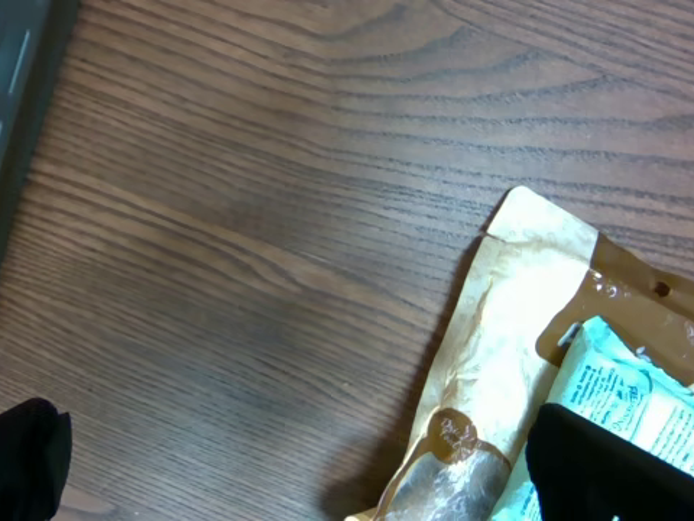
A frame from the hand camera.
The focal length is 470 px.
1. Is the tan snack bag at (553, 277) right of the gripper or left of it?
Right, no doubt.
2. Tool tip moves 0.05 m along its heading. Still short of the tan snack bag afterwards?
Yes
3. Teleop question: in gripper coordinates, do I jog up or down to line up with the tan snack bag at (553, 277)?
You'd move down.
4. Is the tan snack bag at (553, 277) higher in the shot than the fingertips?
Yes.
